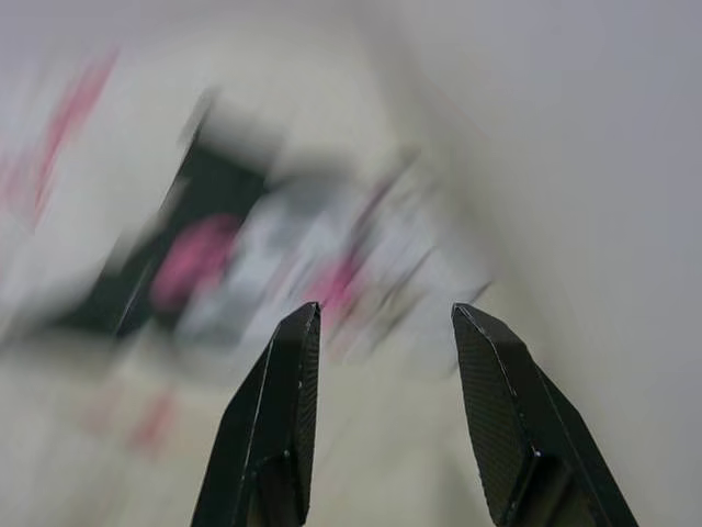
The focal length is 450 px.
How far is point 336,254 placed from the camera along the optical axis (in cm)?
25.4

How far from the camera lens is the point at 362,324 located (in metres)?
0.23

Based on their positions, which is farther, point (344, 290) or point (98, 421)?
point (344, 290)

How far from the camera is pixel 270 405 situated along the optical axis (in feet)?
0.25

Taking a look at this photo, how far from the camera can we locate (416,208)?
0.966 ft

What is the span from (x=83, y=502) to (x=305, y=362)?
14.8cm

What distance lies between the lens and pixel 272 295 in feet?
0.78

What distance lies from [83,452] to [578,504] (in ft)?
0.63

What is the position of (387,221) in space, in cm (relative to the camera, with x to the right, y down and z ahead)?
(2.2, -2.3, 27.2)

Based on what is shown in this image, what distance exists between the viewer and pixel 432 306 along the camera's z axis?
0.25 meters

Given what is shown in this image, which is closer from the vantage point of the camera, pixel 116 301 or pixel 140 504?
pixel 140 504

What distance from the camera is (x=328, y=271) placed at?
9.73 inches

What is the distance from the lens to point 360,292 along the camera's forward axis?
0.24 m

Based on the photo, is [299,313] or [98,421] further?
[98,421]

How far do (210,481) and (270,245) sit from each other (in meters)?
0.20

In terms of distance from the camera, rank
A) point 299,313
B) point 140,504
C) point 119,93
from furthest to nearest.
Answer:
point 119,93, point 140,504, point 299,313

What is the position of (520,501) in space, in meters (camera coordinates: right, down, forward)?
(0.028, 0.040, 0.073)

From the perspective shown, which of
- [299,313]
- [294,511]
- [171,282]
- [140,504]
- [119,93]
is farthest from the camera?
[119,93]

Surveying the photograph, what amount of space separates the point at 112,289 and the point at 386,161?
0.616 ft

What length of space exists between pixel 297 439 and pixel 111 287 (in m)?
0.20

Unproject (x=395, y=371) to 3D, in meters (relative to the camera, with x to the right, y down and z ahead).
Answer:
(0.022, 0.055, 0.217)

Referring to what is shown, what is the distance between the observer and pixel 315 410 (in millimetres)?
95

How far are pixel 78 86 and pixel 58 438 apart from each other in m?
0.30
